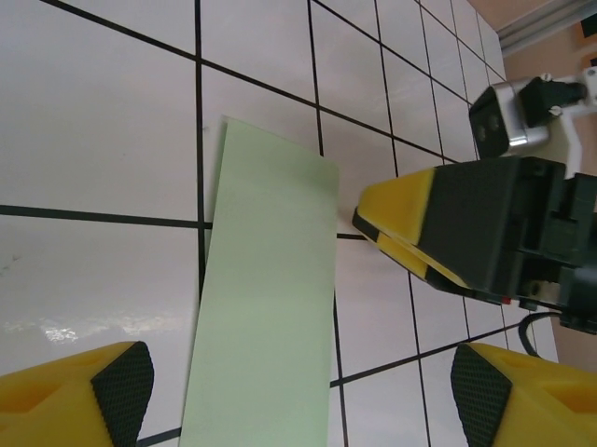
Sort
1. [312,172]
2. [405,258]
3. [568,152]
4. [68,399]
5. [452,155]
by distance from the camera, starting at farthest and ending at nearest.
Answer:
[452,155]
[312,172]
[405,258]
[568,152]
[68,399]

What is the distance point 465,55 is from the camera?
528 mm

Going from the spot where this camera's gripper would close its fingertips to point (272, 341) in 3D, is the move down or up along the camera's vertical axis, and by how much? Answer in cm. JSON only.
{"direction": "down", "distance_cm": 3.4}

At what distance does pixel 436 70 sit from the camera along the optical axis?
446 millimetres

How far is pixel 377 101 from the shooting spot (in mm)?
342

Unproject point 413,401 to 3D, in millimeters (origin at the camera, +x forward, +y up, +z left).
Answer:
(296, -143, -95)

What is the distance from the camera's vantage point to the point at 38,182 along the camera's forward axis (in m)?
0.152

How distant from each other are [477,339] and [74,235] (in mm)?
389

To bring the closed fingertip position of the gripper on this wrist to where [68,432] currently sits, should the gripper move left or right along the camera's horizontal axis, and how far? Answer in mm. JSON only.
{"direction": "left", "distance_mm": 41}

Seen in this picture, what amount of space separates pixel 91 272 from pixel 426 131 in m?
0.355

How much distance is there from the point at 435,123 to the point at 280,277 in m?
0.293

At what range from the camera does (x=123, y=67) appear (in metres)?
0.186

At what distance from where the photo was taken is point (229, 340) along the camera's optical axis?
19.8cm

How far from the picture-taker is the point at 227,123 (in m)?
0.223

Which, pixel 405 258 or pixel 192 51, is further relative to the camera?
pixel 405 258

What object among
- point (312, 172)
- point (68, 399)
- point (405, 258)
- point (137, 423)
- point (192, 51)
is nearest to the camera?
point (68, 399)

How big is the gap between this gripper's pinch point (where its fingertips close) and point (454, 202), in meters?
0.103

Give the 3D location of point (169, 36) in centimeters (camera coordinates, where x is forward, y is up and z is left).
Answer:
(20.7, 10.7, 7.2)

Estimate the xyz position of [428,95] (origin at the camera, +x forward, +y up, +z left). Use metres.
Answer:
(0.420, 0.149, -0.151)

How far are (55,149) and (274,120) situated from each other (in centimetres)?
13.4

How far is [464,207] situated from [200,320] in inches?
5.41

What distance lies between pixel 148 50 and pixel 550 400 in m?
0.221

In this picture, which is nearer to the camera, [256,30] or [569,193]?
[569,193]

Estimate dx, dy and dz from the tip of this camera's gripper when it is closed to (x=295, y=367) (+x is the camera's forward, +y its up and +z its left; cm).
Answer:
(13.0, -5.2, 0.2)

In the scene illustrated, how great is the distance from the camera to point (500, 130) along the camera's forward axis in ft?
0.699

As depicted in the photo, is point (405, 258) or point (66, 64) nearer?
point (66, 64)

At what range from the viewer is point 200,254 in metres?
0.196
